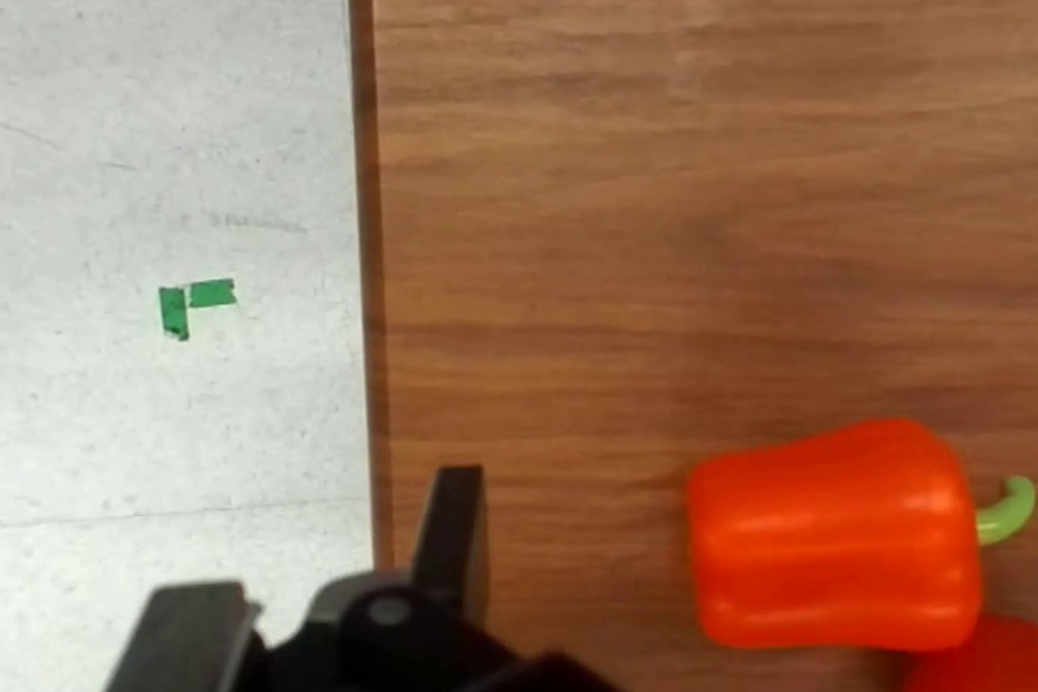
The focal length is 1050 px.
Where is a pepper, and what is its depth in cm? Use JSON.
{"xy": [838, 528], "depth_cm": 20.6}
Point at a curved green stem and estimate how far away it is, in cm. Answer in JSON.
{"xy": [1004, 518], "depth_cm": 21.9}
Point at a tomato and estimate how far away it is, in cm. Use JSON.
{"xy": [1004, 682], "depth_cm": 22.1}
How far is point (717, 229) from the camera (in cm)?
23.9
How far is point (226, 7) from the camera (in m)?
0.931
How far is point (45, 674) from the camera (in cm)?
97.8
